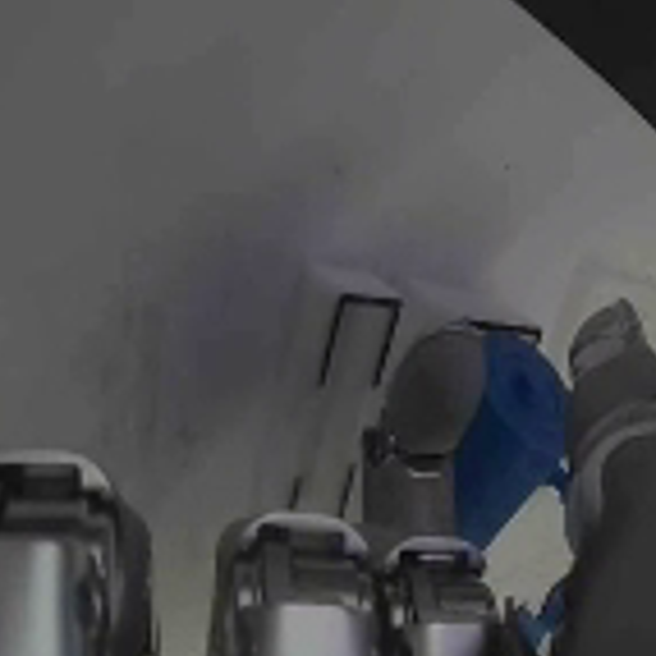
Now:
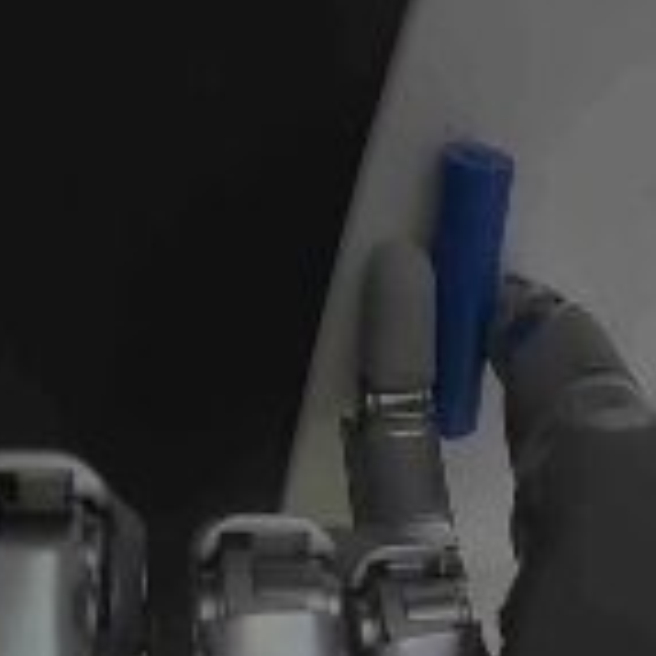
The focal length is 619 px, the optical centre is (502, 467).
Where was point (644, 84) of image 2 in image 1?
[99, 104]
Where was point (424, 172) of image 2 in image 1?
out of view
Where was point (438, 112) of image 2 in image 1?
out of view
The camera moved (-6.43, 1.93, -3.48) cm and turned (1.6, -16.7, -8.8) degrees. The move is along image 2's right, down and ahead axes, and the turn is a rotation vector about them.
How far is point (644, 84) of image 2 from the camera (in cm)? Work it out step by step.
Same point in image 1: (99, 104)
Lens distortion: too large to triangulate
Estimated depth ≈ 13.1 cm
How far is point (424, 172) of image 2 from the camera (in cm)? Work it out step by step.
Same point in image 1: out of view, so can't triangulate
Estimated depth ≈ 11.5 cm
